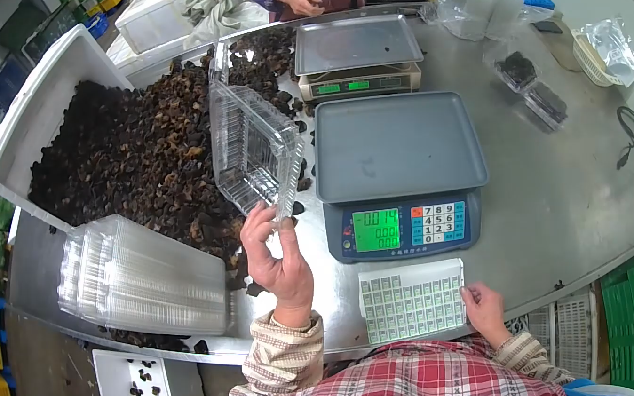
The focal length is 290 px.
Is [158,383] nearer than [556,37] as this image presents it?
No

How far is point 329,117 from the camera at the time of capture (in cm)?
60.8

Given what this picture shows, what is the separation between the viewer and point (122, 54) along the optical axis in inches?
66.93

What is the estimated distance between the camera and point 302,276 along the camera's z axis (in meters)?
0.332

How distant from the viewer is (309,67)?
713mm

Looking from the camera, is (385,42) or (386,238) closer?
(386,238)

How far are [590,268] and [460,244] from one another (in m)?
0.429

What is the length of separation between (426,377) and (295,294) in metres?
0.182

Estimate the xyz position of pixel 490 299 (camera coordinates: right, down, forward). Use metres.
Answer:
(0.323, 0.199, 0.453)

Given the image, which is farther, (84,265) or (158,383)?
(158,383)

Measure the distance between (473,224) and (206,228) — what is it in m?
0.580

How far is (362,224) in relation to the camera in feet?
1.849

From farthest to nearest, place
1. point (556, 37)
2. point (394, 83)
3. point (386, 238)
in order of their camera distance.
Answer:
point (556, 37), point (394, 83), point (386, 238)

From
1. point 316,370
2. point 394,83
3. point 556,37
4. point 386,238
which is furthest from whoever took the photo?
point 556,37

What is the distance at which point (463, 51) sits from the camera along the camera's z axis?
0.856m

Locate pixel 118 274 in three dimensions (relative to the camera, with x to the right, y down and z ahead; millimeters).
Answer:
(-297, 117, 345)

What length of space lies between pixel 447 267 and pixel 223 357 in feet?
1.712

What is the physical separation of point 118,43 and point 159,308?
2605 millimetres

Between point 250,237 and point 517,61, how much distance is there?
0.910 meters

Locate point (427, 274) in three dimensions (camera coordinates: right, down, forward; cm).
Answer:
(21.4, 15.3, 52.6)

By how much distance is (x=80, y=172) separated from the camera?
713 millimetres

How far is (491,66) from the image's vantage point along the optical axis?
71.2 centimetres

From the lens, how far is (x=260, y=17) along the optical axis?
1550 millimetres
